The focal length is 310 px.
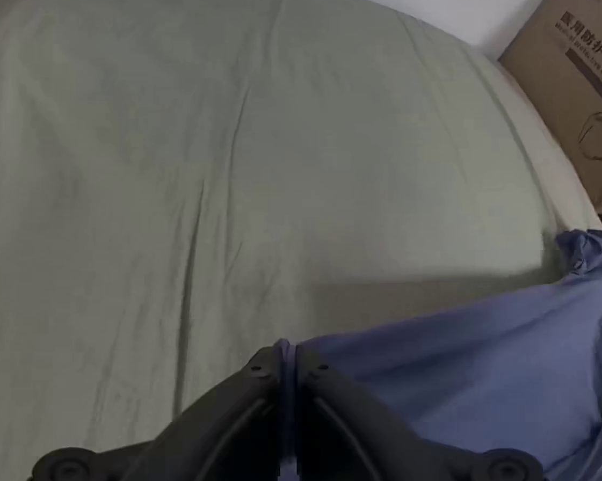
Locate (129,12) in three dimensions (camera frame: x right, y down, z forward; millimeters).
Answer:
(-233, -310, 293)

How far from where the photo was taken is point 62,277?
0.515 ft

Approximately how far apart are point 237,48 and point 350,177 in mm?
214

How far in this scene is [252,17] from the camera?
0.358m

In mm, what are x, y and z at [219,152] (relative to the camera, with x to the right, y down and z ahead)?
(-66, -72, 236)

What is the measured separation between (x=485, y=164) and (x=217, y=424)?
0.444m

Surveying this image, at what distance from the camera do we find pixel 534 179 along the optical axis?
1.400 feet

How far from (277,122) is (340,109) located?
8.4 cm

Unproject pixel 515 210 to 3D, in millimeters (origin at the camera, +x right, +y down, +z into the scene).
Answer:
(297, -36, 355)

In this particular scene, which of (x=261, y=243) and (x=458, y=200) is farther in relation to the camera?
(x=458, y=200)

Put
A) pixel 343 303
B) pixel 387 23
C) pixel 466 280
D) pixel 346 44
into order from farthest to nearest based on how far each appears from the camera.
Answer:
pixel 387 23, pixel 346 44, pixel 466 280, pixel 343 303

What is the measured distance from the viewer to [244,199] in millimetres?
225

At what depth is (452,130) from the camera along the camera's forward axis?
0.381m

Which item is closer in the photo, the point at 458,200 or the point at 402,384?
the point at 402,384

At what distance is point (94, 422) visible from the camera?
0.130 metres

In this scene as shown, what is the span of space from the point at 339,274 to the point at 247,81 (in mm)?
216

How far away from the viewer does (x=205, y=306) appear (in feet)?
0.603

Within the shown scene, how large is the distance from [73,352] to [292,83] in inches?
12.61

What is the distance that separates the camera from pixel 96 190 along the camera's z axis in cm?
18.8

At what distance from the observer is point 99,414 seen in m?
0.134

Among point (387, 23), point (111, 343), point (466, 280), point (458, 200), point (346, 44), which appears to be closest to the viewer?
point (111, 343)

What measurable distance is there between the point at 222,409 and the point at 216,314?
0.390 feet

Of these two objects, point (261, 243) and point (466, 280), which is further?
point (466, 280)
